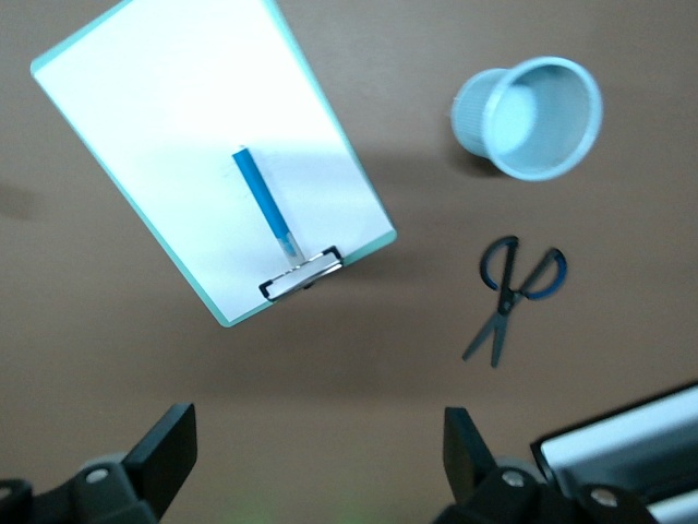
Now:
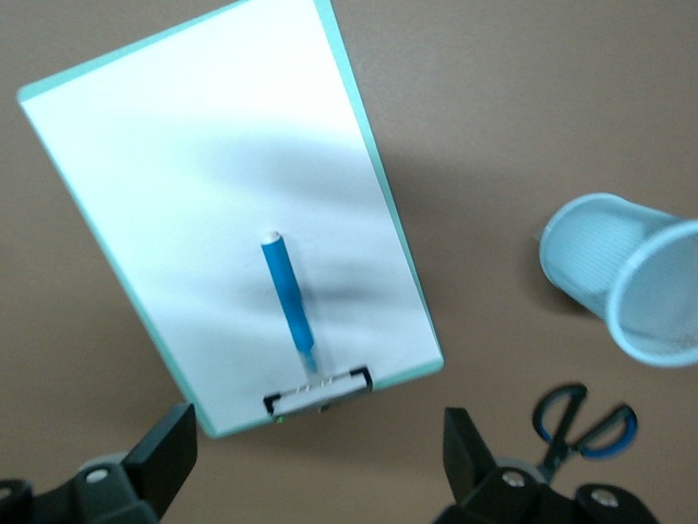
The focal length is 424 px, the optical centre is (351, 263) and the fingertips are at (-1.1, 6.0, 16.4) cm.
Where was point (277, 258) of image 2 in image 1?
[246, 165]
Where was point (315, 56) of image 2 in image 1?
out of view
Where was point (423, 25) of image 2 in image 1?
out of view
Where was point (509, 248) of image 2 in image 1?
[430, 129]
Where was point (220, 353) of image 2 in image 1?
[219, 253]
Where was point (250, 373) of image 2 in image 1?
[245, 268]
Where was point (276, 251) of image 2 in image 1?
[244, 159]
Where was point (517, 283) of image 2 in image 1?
[441, 156]
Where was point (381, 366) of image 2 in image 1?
[346, 243]
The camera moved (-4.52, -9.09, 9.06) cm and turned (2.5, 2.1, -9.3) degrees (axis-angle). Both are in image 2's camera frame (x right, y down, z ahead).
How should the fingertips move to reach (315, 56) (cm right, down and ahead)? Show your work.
Match in image 1: out of view, so can't triangulate
Estimated depth ≈ 28.4 cm
Right of the camera = (x − centre x) × depth / focal length = (315 − 351) × 28.4 / 424 = -2.4 cm
Down from the camera = (y − centre y) × depth / focal length = (56 − 263) × 28.4 / 424 = -13.9 cm
Offset = (right, down, depth) − fingertips = (-2.4, -13.9, 28.4) − (-1.1, 6.0, 16.4) = (-1.3, -19.9, 12.0) cm
Would the fingertips close on that exact spot? no
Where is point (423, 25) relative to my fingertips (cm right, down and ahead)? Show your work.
Match in image 1: out of view, so can't triangulate
Estimated depth ≈ 28.1 cm
Right of the camera ≈ 4.8 cm
Down from the camera ≈ -16.0 cm
Offset = (right, down, depth) − fingertips = (4.8, -16.0, 28.1) − (-1.1, 6.0, 16.4) = (5.9, -22.0, 11.7) cm
Would the fingertips close on that exact spot? no
